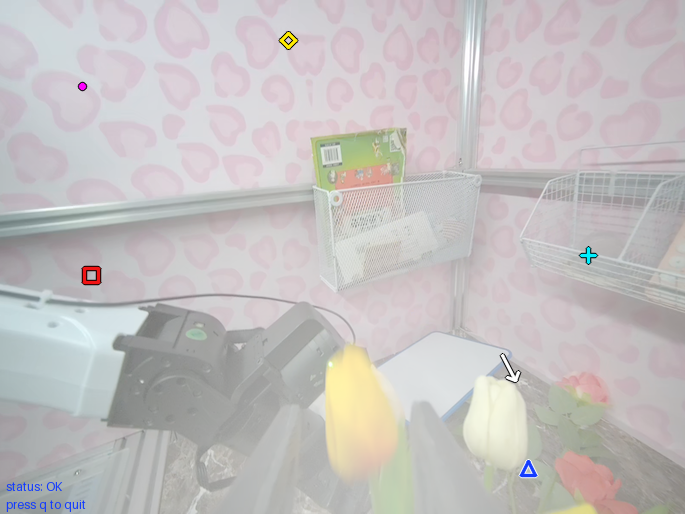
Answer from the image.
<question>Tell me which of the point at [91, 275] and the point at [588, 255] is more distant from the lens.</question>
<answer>The point at [91, 275]</answer>
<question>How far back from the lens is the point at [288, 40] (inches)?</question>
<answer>20.1 inches</answer>
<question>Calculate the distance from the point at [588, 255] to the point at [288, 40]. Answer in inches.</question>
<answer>22.2 inches</answer>
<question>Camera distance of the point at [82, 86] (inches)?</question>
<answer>16.6 inches</answer>
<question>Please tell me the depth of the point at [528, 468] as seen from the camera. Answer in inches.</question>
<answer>16.3 inches</answer>
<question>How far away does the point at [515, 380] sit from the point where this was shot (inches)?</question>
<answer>23.4 inches</answer>
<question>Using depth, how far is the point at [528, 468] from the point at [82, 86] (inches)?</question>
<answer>32.6 inches</answer>
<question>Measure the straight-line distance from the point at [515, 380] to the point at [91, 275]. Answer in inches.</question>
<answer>31.9 inches</answer>
